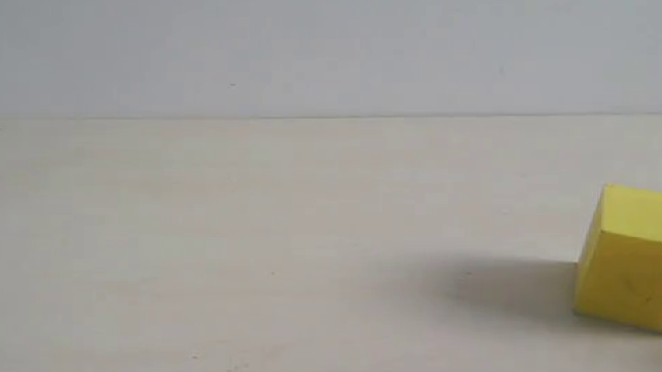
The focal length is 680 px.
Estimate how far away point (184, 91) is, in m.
0.653
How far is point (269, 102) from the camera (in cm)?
66.0
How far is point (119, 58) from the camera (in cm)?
63.3
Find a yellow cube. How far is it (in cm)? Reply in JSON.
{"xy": [636, 259], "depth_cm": 38.5}
